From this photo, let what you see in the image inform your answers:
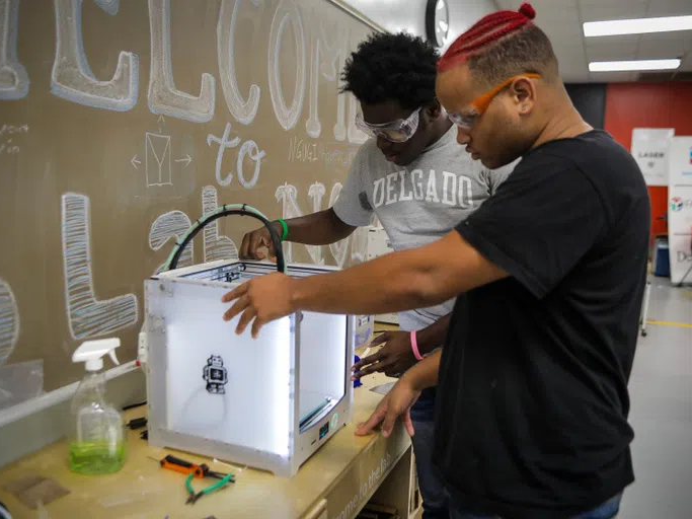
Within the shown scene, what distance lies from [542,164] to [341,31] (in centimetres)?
174

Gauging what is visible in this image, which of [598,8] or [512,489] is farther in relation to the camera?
[598,8]

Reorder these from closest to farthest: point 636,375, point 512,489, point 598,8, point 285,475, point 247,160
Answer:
1. point 512,489
2. point 285,475
3. point 247,160
4. point 636,375
5. point 598,8

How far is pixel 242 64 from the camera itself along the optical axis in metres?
1.65

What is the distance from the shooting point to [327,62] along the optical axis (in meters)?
2.21

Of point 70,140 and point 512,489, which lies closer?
point 512,489

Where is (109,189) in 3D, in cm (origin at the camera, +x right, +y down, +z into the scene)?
(-53, -16, 125)

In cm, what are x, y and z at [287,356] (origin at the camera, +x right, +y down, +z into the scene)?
(-11, 18, 101)

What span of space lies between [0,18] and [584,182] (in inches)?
40.5

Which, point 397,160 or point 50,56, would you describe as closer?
point 50,56

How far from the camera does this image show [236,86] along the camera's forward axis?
1630 mm

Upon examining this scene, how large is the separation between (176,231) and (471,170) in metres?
0.77

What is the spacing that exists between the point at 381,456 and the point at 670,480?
2.14 m

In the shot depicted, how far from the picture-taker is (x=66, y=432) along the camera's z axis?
118cm

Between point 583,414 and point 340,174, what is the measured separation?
174cm

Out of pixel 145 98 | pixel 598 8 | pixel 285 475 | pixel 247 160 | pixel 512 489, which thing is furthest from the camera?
pixel 598 8

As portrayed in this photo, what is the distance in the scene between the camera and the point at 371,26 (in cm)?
252

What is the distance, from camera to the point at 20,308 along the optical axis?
1090 mm

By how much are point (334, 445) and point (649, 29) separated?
268 inches

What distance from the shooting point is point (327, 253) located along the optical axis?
2.36m

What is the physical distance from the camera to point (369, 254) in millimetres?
2462

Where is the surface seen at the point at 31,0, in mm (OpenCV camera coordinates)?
(-589, -486, 1045)

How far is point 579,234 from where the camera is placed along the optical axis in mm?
745
